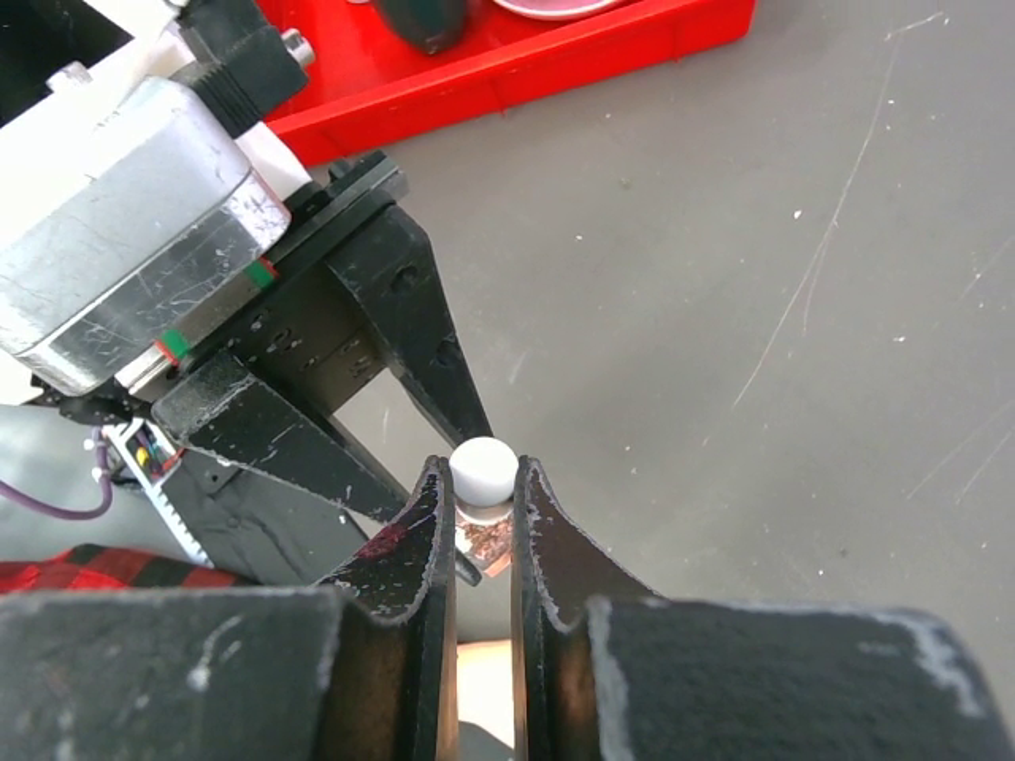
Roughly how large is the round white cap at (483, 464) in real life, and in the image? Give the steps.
Actual span ≈ 1.5 cm
Endpoints: (483, 438), (483, 506)
Span in the image = 506 − 438 = 68 px
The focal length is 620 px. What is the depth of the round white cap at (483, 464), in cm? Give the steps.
Distance from the camera = focal length × actual span ÷ span in the image = 620 × 1.5 ÷ 68 = 13.7 cm
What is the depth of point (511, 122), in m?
0.52
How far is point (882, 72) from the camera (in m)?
0.46
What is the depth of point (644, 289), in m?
0.47
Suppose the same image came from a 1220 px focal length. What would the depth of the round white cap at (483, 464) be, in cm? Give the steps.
Distance from the camera = focal length × actual span ÷ span in the image = 1220 × 1.5 ÷ 68 = 26.9 cm
